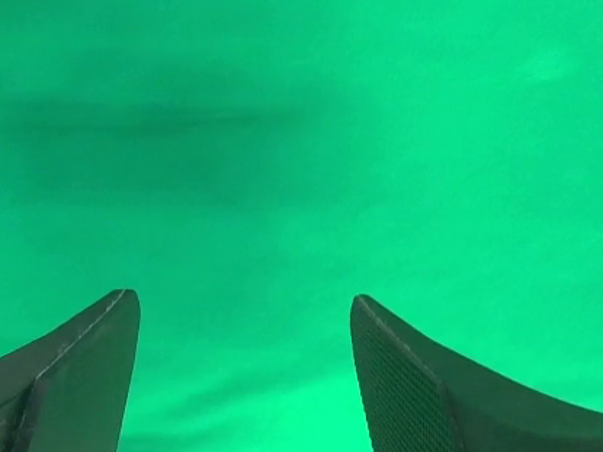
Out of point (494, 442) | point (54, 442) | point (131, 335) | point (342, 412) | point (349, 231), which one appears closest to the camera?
point (494, 442)

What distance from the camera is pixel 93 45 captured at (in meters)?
0.159

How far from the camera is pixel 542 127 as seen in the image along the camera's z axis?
0.190 metres

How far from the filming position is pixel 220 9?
161 mm

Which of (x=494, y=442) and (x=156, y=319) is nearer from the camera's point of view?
(x=494, y=442)

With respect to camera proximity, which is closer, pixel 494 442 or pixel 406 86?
pixel 494 442

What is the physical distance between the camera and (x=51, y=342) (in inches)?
3.95

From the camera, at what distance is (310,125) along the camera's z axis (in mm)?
180

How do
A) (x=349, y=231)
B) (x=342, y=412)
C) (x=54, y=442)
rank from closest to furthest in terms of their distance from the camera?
(x=54, y=442)
(x=349, y=231)
(x=342, y=412)

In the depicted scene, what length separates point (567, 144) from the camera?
0.194m

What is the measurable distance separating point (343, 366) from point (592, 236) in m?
0.100

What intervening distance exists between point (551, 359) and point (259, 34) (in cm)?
16.6

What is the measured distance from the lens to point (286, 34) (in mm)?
167

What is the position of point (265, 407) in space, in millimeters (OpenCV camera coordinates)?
(-14, 71, 222)

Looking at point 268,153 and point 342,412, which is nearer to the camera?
point 268,153

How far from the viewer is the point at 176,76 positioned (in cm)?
16.6

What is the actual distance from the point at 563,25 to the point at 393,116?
55mm

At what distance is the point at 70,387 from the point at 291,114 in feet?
0.364

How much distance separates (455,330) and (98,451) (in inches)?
5.77

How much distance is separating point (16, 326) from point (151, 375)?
5.2cm

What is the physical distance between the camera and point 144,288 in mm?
193

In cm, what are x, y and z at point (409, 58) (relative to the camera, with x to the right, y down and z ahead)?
(3.2, -5.0, 17.5)

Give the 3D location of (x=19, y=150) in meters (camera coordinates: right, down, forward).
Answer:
(-0.086, -0.023, 0.167)
